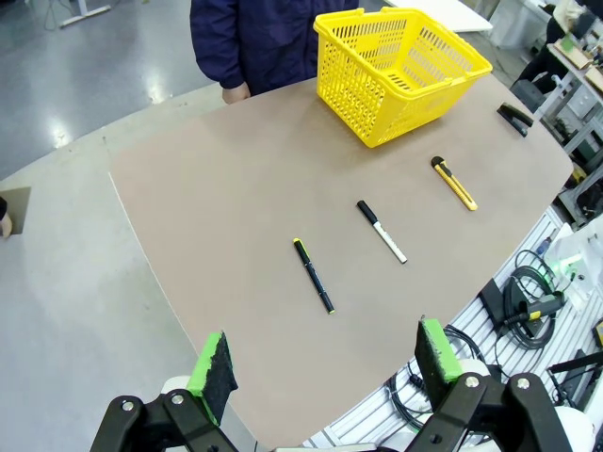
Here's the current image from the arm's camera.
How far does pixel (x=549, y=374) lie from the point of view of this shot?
Approximately 601 millimeters
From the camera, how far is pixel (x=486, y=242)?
Approximately 636 millimeters
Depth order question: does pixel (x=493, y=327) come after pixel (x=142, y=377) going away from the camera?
No
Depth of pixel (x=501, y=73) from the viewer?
Approximately 2815 millimeters
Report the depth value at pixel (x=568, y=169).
Approximately 837 millimeters
